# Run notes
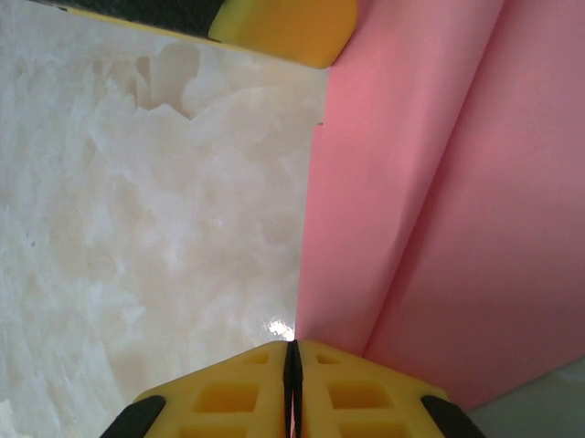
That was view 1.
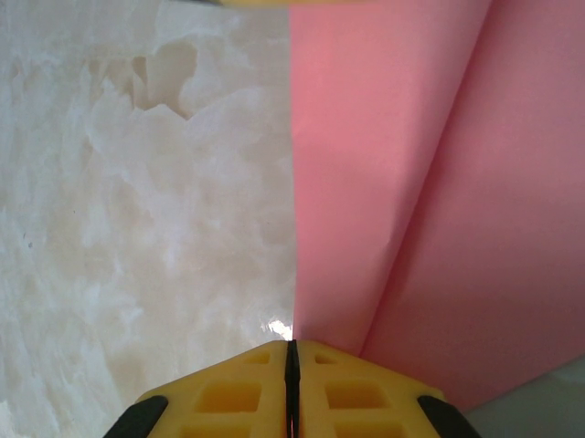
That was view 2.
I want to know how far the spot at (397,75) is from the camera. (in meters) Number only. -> 0.081
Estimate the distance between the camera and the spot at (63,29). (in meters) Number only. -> 0.182
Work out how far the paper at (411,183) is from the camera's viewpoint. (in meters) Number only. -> 0.078
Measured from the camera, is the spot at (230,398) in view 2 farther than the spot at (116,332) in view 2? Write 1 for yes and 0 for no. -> 0
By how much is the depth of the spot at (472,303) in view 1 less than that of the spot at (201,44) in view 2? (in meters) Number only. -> 0.051
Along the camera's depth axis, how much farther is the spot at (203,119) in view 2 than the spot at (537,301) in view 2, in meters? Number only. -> 0.055
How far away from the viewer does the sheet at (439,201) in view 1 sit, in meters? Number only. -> 0.076
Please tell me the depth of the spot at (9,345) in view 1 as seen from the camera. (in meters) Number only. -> 0.206
